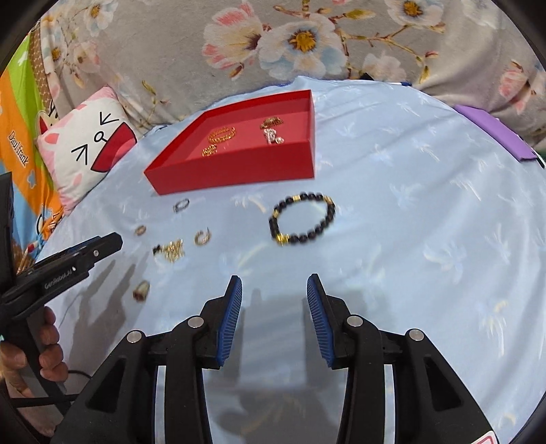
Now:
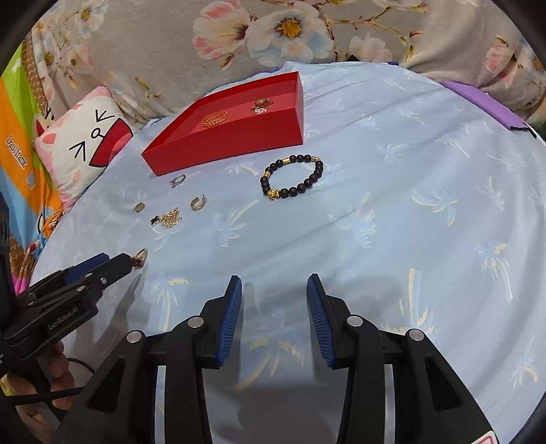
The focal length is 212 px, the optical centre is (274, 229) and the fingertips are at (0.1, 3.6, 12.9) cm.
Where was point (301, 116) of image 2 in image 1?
[313, 144]
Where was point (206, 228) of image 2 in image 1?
[211, 269]
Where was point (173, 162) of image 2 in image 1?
[177, 183]
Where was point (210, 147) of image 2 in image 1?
[216, 172]
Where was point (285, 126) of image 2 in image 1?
[297, 159]
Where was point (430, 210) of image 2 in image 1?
[439, 268]
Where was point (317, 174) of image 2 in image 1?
[328, 219]
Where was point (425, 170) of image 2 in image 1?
[437, 218]
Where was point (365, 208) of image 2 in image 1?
[376, 264]
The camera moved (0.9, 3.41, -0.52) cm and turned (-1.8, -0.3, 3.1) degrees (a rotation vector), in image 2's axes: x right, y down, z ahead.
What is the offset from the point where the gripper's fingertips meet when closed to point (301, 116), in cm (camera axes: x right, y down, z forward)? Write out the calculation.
In image 1: (313, 144)
Lens distortion: too large to triangulate
Estimated depth ≈ 25.2 cm
Right of the camera ≈ 3.6 cm
Down from the camera ≈ -15.1 cm
From the fingertips = (right, down, depth) − fingertips = (3.6, -15.1, 25.2) − (0.1, 3.6, 12.9) = (3.5, -18.7, 12.3) cm
Between the fingers? no
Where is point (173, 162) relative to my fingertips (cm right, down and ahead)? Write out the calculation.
In image 1: (177, 183)
Lens distortion: too large to triangulate
Estimated depth ≈ 27.7 cm
Right of the camera ≈ -14.9 cm
Down from the camera ≈ -10.0 cm
From the fingertips = (right, down, depth) − fingertips = (-14.9, -10.0, 27.7) − (0.1, 3.6, 12.9) = (-15.0, -13.6, 14.8) cm
Between the fingers? no
